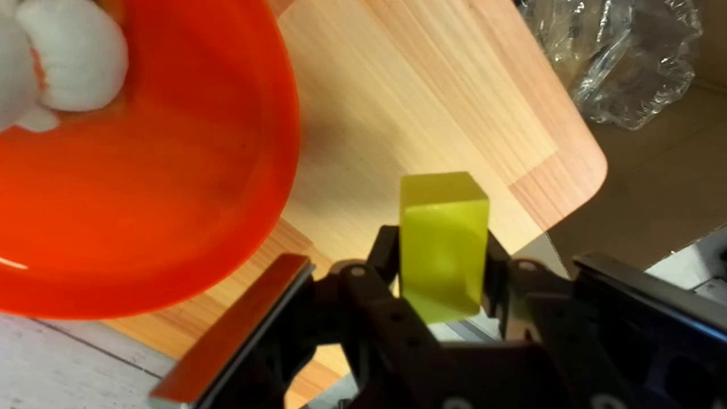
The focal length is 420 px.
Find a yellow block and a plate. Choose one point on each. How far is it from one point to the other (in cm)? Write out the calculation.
Yellow block: pixel (448, 245), depth ≈ 13.6 cm
Plate: pixel (188, 188), depth ≈ 18.6 cm
Gap across the image ≈ 10.8 cm
Depth gap = 18.6 − 13.6 = 5.0 cm
Total distance = √(gap across the image² + depth gap²) = √(10.8² + 5.0²) = 11.9 cm
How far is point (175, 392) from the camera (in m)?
0.078
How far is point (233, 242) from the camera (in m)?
0.190
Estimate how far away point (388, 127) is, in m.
0.194
